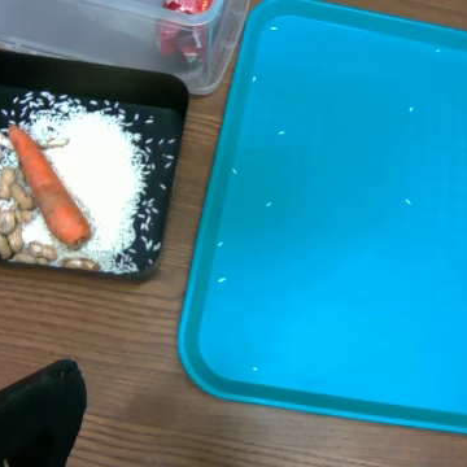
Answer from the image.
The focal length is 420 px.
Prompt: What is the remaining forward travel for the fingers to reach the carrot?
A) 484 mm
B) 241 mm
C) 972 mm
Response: B

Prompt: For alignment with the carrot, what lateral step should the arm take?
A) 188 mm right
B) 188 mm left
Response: B

